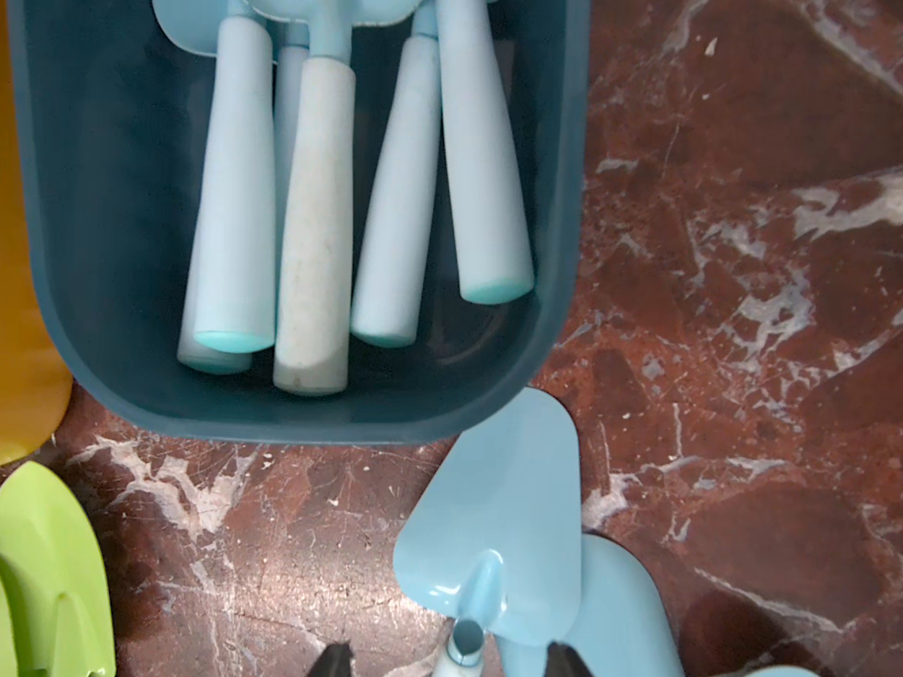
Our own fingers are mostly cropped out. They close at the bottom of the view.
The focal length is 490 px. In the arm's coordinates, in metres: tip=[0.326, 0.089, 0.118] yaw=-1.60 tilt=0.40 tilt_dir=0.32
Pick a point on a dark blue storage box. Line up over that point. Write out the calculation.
Dark blue storage box: pixel (111, 93)
Where the gripper would land: (485, 500)
Error right in the picture ~ -0.131 m
Error up in the picture ~ 0.138 m
Picture right, in the arm's axes = (cos(yaw), sin(yaw)) = (cos(-1.60), sin(-1.60)) = (-0.029, -1.000)
Picture up, in the arm's axes = (-sin(yaw), cos(yaw)) = (1.000, -0.029)
Move = error right * picture right + error up * picture up = -0.131 * (-0.029, -1.000) + 0.138 * (1.000, -0.029) = (0.142, 0.127) m
New position = tip + move = (0.326, 0.089) + (0.142, 0.127) = (0.468, 0.216) m
Distance to move = sqrt(0.142**2 + 0.127**2) = 0.191 m
Lined up before the move (within 0.02 m)? 0.191 >= 0.02, so no
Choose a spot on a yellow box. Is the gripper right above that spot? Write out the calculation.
Yellow box: pixel (1, 379)
Where the gripper would land: (485, 500)
Error right in the picture ~ -0.177 m
Error up in the picture ~ 0.044 m
Picture right, in the arm's axes = (cos(yaw), sin(yaw)) = (cos(-1.60), sin(-1.60)) = (-0.029, -1.000)
Picture up, in the arm's axes = (-sin(yaw), cos(yaw)) = (1.000, -0.029)
Move = error right * picture right + error up * picture up = -0.177 * (-0.029, -1.000) + 0.044 * (1.000, -0.029) = (0.049, 0.176) m
New position = tip + move = (0.326, 0.089) + (0.049, 0.176) = (0.375, 0.265) m
Distance to move = sqrt(0.049**2 + 0.176**2) = 0.183 m
Lined up (within 0.02 m)? 0.183 >= 0.02, so no
